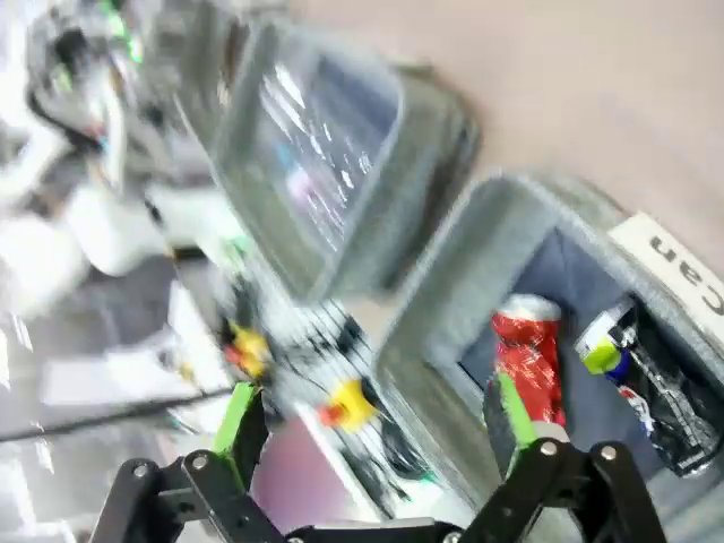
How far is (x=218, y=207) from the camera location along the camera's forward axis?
0.899 meters

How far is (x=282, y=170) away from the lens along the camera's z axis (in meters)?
0.545

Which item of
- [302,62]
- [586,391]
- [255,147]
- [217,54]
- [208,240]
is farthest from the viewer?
[208,240]

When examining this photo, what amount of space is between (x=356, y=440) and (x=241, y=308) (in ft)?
1.554

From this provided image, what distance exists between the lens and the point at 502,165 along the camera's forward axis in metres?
0.325

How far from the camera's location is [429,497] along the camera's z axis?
1.891 ft

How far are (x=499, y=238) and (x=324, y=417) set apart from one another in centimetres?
47.3

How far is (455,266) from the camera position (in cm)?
34.4

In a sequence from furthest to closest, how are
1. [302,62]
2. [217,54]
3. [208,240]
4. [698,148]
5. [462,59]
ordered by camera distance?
[208,240]
[217,54]
[302,62]
[462,59]
[698,148]

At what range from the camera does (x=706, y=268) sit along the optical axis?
206 mm

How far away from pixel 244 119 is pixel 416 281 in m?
0.366

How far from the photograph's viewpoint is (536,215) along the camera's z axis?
0.292 metres

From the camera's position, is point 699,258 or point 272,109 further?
point 272,109

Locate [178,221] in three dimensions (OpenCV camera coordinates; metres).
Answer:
(-0.417, -0.132, 0.857)

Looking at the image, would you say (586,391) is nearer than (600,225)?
No

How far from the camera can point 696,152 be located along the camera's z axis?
0.664 feet

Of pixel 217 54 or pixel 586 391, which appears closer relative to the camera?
pixel 586 391

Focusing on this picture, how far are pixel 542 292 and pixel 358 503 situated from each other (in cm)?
59.8

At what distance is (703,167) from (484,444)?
296 millimetres

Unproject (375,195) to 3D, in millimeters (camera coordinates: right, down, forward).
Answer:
(10, -65, 310)

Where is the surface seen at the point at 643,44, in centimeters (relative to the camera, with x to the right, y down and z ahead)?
(20.3, -17.0, 21.1)

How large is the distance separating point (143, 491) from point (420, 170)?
29.7cm

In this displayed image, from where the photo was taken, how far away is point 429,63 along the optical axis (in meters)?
0.361
